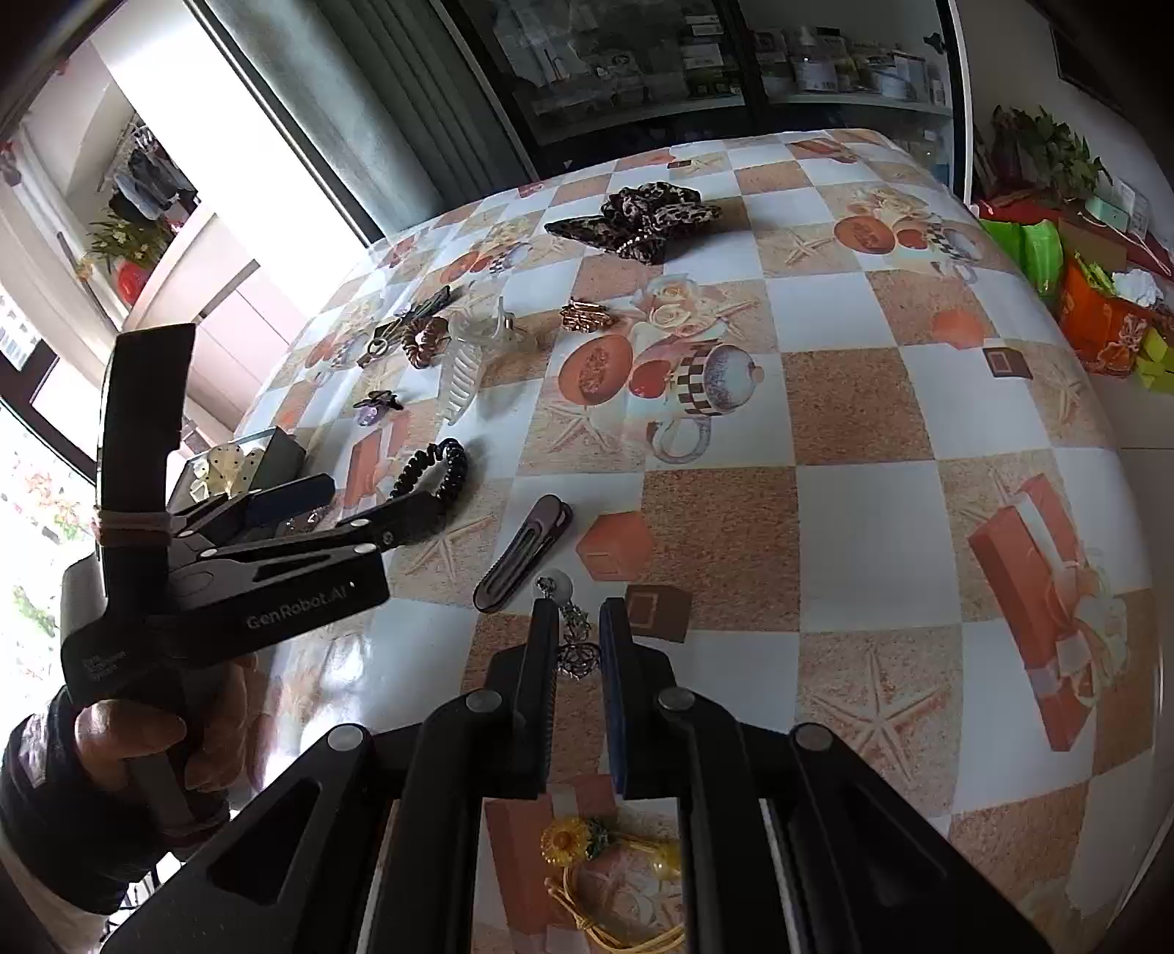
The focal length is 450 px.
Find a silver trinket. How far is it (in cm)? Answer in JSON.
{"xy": [574, 654], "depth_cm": 12.5}
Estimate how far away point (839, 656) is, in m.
0.12
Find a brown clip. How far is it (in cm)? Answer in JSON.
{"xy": [523, 552], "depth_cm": 18.9}
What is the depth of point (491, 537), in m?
0.20
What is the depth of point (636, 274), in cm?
26.8
